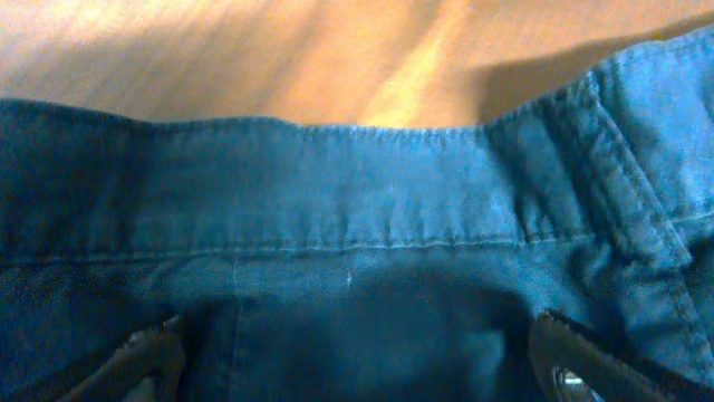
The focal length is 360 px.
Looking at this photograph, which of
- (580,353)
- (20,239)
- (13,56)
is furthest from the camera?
(13,56)

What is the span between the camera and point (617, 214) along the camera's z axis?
0.103 m

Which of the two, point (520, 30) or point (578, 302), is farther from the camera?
point (520, 30)

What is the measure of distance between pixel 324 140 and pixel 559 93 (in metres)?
0.075

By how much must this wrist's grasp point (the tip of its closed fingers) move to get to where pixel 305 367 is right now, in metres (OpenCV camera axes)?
(-0.014, 0.011, 0.003)

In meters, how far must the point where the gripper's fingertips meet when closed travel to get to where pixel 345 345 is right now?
0.008

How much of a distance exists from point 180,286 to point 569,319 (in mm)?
100

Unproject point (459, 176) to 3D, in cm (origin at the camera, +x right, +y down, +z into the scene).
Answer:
(3.1, -0.8, 11.3)

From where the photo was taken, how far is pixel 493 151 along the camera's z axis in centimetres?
11.6

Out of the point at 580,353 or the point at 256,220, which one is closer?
the point at 580,353

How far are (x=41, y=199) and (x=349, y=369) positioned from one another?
96 mm

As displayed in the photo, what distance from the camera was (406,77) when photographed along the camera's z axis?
0.121 m

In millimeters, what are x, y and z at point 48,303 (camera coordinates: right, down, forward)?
(-83, 27, 95)

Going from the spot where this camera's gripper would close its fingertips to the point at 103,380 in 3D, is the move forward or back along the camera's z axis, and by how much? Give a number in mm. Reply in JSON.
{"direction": "back", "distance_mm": 31}

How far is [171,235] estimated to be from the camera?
4.05 inches

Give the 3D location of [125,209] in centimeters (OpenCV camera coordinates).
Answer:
(-6.8, 0.2, 10.4)

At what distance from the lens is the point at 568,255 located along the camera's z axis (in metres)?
0.105

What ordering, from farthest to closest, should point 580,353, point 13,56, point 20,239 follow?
point 13,56
point 20,239
point 580,353

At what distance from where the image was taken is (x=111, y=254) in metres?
0.101

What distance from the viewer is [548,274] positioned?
0.342 ft

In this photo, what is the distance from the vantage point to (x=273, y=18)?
12.4 cm

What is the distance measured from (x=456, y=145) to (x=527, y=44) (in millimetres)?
47

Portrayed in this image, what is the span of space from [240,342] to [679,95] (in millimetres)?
149

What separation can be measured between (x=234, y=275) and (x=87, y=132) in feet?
0.197

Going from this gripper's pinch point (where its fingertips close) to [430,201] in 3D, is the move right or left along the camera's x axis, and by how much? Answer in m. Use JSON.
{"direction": "right", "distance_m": 0.022}

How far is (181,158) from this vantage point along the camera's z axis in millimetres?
109

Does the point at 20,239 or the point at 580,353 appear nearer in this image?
the point at 580,353
